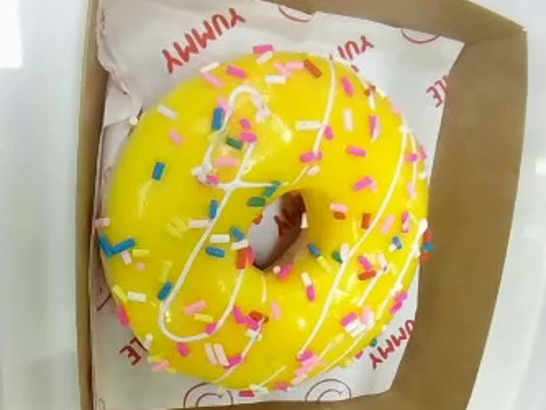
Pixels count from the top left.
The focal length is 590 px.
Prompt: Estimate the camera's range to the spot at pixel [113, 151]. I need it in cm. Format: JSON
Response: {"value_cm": 14.4}

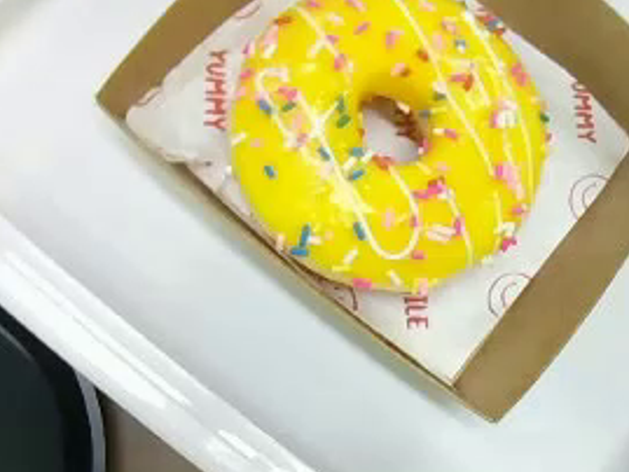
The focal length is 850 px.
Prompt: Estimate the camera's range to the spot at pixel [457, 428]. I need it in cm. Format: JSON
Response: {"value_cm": 25.2}

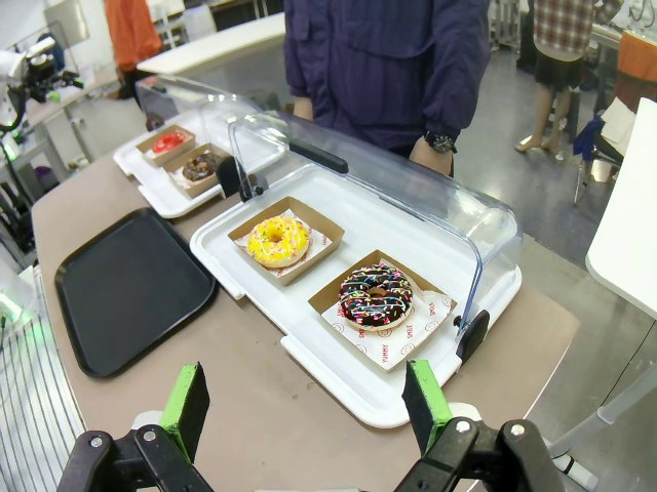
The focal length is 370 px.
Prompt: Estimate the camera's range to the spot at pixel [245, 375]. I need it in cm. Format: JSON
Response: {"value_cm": 44.3}

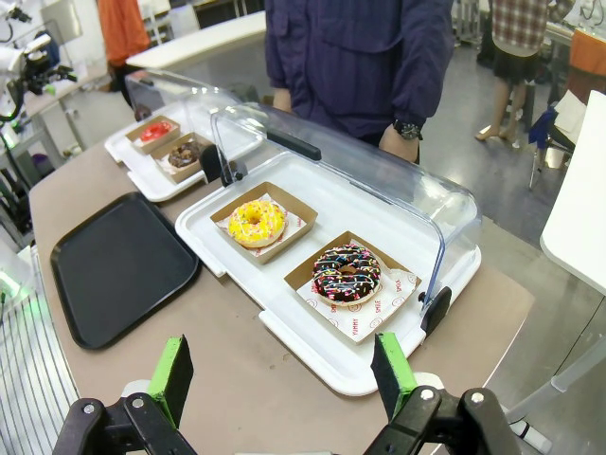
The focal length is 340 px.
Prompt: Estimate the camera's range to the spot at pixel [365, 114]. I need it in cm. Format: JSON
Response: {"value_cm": 76.5}

